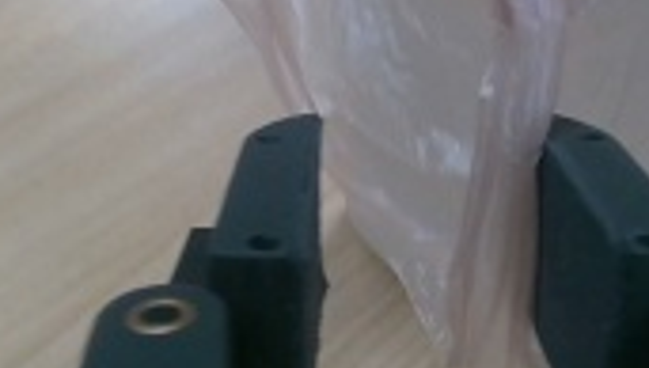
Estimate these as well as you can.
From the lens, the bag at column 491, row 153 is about 9.7 centimeters away.
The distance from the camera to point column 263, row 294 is 7.5 centimeters.
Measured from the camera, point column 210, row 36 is 30.8 centimeters away.
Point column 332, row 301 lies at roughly 23.7 centimeters from the camera.
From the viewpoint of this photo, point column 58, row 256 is 25.0 centimeters away.
